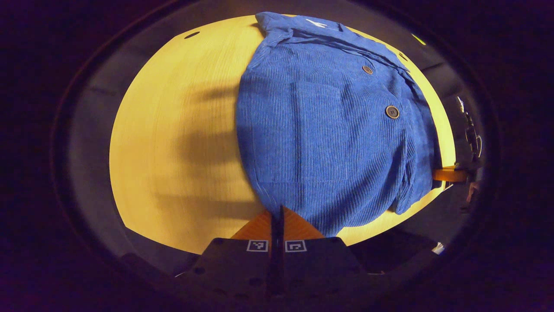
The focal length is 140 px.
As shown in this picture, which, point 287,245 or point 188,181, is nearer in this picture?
point 287,245

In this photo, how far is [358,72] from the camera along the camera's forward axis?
15.2cm

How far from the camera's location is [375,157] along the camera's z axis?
0.473ft

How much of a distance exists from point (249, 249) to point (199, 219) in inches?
4.92

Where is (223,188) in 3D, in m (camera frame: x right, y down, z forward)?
(-0.062, 0.038, 0.146)

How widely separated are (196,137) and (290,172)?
0.12 metres

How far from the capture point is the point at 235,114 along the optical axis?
0.15 meters

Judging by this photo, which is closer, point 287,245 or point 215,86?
point 287,245

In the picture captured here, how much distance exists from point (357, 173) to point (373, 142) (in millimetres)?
52

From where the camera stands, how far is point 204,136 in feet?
0.49

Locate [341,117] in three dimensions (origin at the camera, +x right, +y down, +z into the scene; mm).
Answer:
(76, -56, 146)

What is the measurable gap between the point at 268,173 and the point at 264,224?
0.191 feet

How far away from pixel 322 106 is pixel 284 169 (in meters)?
0.09

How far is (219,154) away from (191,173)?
4.7cm

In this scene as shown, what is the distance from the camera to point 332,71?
0.492 ft

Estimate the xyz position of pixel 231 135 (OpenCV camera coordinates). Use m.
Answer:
(-0.053, -0.030, 0.149)

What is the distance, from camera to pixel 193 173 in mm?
147

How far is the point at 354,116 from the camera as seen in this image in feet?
0.47

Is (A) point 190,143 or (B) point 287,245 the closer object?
(B) point 287,245

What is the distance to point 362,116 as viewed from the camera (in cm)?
14.3

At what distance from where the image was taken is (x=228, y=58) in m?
0.16
